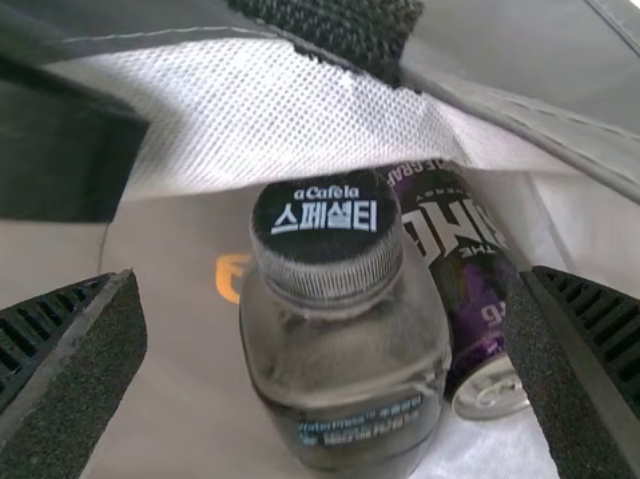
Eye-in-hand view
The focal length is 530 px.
Which of these is closer to the viewer: the point at (267, 452) or the point at (234, 140)?
Options: the point at (234, 140) | the point at (267, 452)

the point at (234, 140)

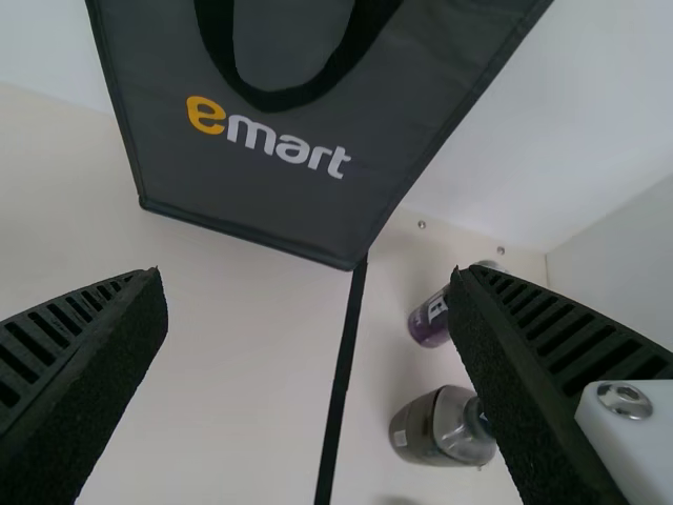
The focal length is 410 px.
Which of these is closer to the viewer: the point at (78, 180) or the point at (407, 205)?
Options: the point at (78, 180) | the point at (407, 205)

the point at (78, 180)

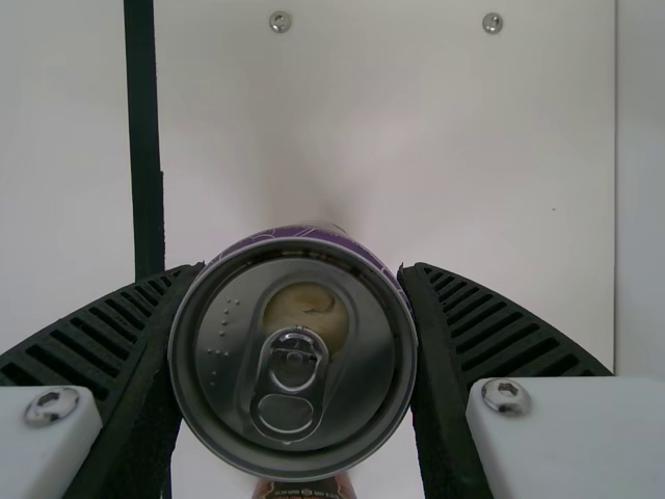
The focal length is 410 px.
Which of these is closer to the viewer: the point at (104, 221) or the point at (169, 297)?
Options: the point at (169, 297) | the point at (104, 221)

the point at (169, 297)

